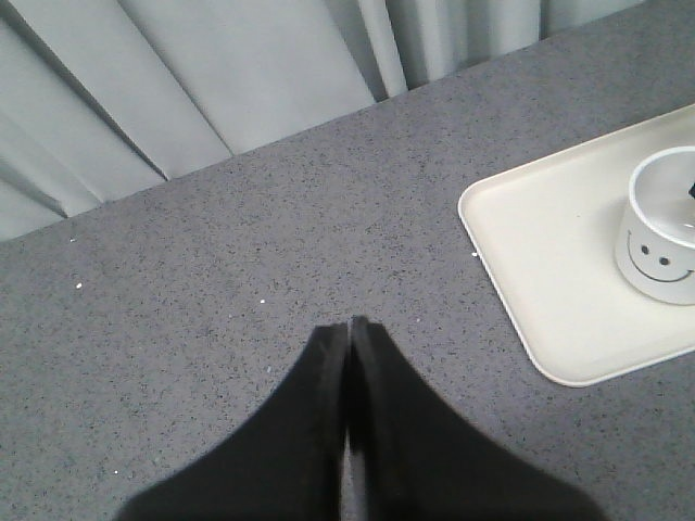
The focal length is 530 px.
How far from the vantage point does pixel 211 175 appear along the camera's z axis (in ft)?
2.171

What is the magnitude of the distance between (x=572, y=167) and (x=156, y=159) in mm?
465

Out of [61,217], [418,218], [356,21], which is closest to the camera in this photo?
[418,218]

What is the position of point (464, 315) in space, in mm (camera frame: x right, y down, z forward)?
(102, 69, 467)

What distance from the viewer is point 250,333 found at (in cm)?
51.3

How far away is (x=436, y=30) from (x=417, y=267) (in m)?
0.293

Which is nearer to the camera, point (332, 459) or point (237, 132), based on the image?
point (332, 459)

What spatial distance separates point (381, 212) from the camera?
55.8 cm

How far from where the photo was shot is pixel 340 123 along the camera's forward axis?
2.152 feet

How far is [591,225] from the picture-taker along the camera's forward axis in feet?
1.582

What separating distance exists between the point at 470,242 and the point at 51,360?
44.5 centimetres

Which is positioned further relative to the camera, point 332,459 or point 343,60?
point 343,60

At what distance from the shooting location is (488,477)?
61 millimetres

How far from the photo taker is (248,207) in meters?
0.612

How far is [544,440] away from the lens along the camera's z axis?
0.394 metres

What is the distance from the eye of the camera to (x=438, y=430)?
0.073 m

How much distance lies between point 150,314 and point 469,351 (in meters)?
0.328

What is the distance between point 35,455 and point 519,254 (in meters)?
0.484

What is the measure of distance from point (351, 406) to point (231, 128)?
1.913 ft

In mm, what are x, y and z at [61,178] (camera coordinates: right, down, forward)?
(-341, -68, 638)

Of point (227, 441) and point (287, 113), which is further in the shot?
point (287, 113)

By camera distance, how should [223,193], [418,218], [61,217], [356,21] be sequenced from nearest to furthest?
[418,218]
[356,21]
[223,193]
[61,217]

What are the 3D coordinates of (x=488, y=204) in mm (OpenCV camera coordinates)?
(138, -31, 525)
